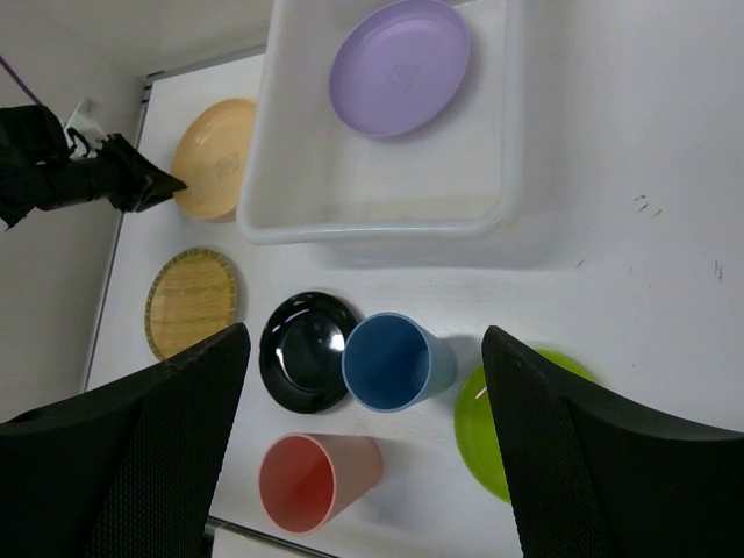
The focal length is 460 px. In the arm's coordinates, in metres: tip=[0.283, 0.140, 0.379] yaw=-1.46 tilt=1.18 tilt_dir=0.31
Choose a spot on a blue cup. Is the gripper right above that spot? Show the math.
Blue cup: at (396, 365)
Spot straight below the gripper: (534, 378)
Offset right in the picture: about -0.133 m
Offset up in the picture: about 0.013 m
Picture right, in the arm's axes = (cos(yaw), sin(yaw)) = (cos(-1.46), sin(-1.46)) = (0.111, -0.994)
Picture up, in the arm's axes = (-sin(yaw), cos(yaw)) = (0.994, 0.111)
Move = offset right * picture right + offset up * picture up = -0.133 * (0.111, -0.994) + 0.013 * (0.994, 0.111) = (-0.002, 0.134) m
Goal = tip + move = (0.283, 0.140) + (-0.002, 0.134) = (0.281, 0.274) m
Length of the move = sqrt((-0.002)^2 + 0.134^2) = 0.134 m
Lined up (within 0.02 m)? 0.134 >= 0.02, so no
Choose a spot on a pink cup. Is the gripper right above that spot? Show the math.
Pink cup: at (314, 476)
Spot straight below the gripper: (534, 378)
Offset right in the picture: about -0.220 m
Offset up in the picture: about -0.101 m
Picture right, in the arm's axes = (cos(yaw), sin(yaw)) = (cos(-1.46), sin(-1.46)) = (0.111, -0.994)
Picture up, in the arm's axes = (-sin(yaw), cos(yaw)) = (0.994, 0.111)
Move = offset right * picture right + offset up * picture up = -0.220 * (0.111, -0.994) + (-0.101) * (0.994, 0.111) = (-0.125, 0.207) m
Goal = tip + move = (0.283, 0.140) + (-0.125, 0.207) = (0.158, 0.347) m
Length of the move = sqrt((-0.125)^2 + 0.207^2) = 0.242 m
Lined up (within 0.02 m)? 0.242 >= 0.02, so no
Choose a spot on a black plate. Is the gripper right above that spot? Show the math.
Black plate: at (308, 330)
Spot straight below the gripper: (534, 378)
Offset right in the picture: about -0.269 m
Offset up in the picture: about 0.061 m
Picture right, in the arm's axes = (cos(yaw), sin(yaw)) = (cos(-1.46), sin(-1.46)) = (0.111, -0.994)
Picture up, in the arm's axes = (-sin(yaw), cos(yaw)) = (0.994, 0.111)
Move = offset right * picture right + offset up * picture up = -0.269 * (0.111, -0.994) + 0.061 * (0.994, 0.111) = (0.031, 0.274) m
Goal = tip + move = (0.283, 0.140) + (0.031, 0.274) = (0.314, 0.414) m
Length of the move = sqrt(0.031^2 + 0.274^2) = 0.276 m
Lined up (within 0.02 m)? 0.276 >= 0.02, so no
